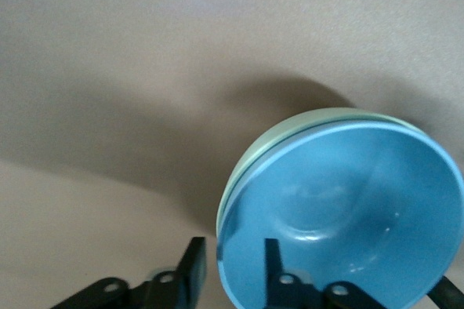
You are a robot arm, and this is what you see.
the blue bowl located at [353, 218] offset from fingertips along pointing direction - 42 mm.
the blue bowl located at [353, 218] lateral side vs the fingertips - Right.
